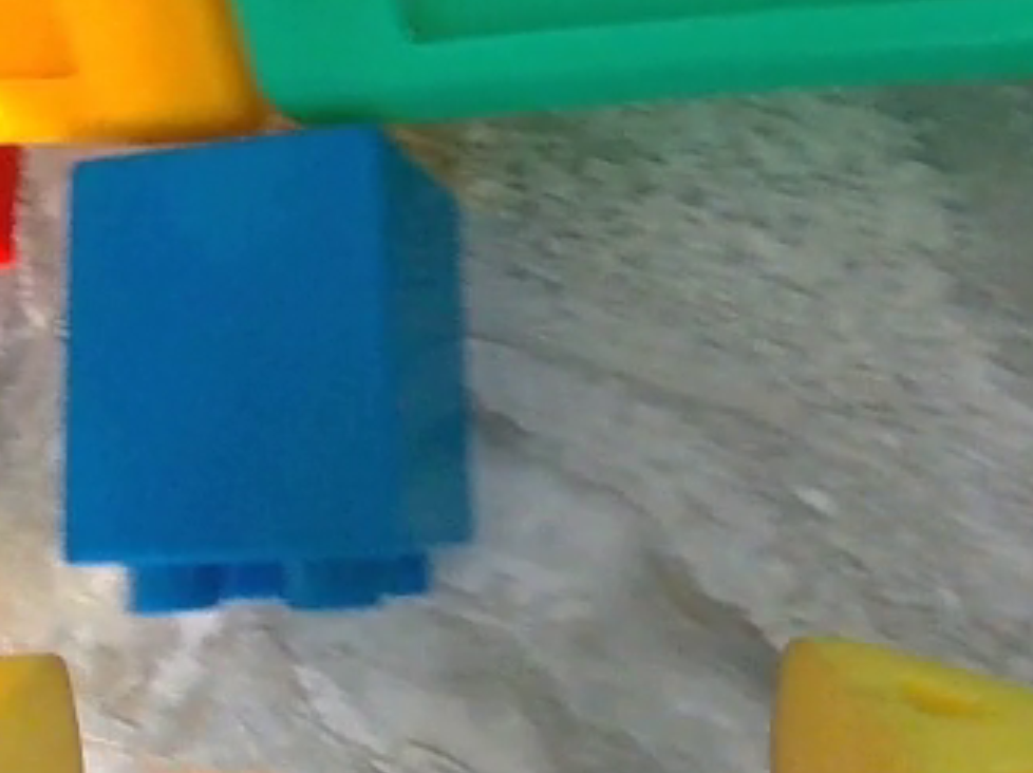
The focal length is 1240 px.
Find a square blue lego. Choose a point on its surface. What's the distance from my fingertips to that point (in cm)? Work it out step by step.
Where the fingertips would meet: at (427, 707), depth: about 9.3 cm
Square blue lego: at (264, 413), depth: about 11.0 cm
Forward = object depth - fingertip depth = 11.0 - 9.3 = 1.7 cm
Right of the fingertips: about -1.4 cm
Down from the fingertips: about -2.0 cm
Straight-line distance = sqrt(forward^2 + right^2 + down^2) = sqrt(1.7^2 + (-1.4)^2 + (-2.0)^2) = 3.0 cm
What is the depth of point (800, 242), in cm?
13.0
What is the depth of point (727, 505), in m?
0.127
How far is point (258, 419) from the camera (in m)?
0.110
